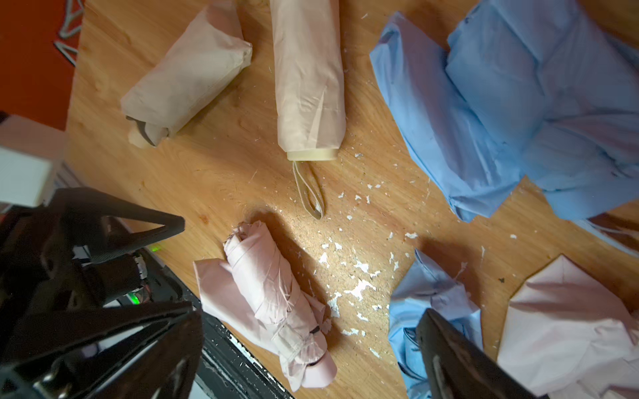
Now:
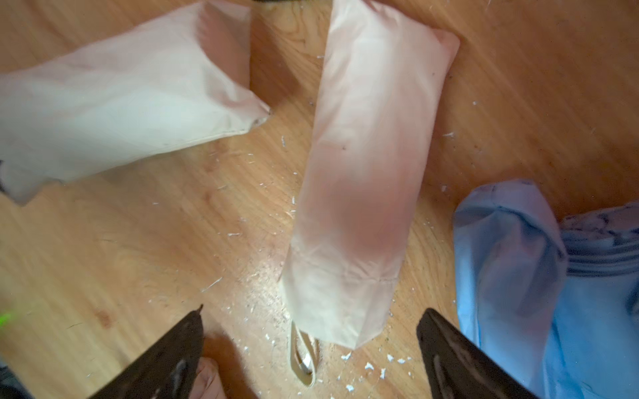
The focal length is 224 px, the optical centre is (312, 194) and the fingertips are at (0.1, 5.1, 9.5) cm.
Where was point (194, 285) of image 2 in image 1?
[244, 180]
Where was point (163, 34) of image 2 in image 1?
[194, 27]
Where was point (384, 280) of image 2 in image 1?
[326, 107]
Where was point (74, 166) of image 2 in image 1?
[172, 116]
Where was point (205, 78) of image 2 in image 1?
[215, 38]
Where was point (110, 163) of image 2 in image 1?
[187, 109]
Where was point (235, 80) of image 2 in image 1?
[229, 34]
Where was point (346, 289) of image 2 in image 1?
[303, 116]
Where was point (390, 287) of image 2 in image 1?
[332, 112]
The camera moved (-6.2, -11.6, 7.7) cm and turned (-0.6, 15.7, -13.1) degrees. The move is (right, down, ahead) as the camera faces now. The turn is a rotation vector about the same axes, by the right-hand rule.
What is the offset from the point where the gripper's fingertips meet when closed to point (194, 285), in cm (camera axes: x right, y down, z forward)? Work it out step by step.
Same point in image 1: (244, 180)
Lens distortion: small
Without the rotation = (244, 180) rotated by (0.6, -15.7, 13.1) degrees = (176, 151)
Shift in y = 151 - 285 = -134 px
Pixels from centre = 151 - 194 = -43 px
Depth = (focal length * move down - pixels from centre * move ahead) / shift = (224 * (-11.6) - (-43) * 7.7) / (-134) = (-2598.4 - (-331.1)) / (-134) = -2267.3 / (-134) = 16.9 cm
Right of the camera: about -8.9 cm
Down from the camera: about 6.4 cm
From the fingertips = (right, down, depth) - fingertips = (-8.9, 6.4, 16.9) - (0.1, 5.1, 9.5) = (-9.0, 1.3, 7.4) cm
Is that point where the fingertips would close? no
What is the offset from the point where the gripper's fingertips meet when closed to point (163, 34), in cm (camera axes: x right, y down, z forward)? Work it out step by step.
Same point in image 1: (194, 27)
Lens distortion: small, but non-square pixels can throw off triangulation
Depth by eye: about 11.0 cm
Right of the camera: about -7.3 cm
Down from the camera: about -7.4 cm
From the fingertips = (right, down, depth) - fingertips = (-7.3, -7.4, 11.0) - (0.1, 5.1, 9.5) = (-7.4, -12.5, 1.5) cm
Is that point where the fingertips would close? no
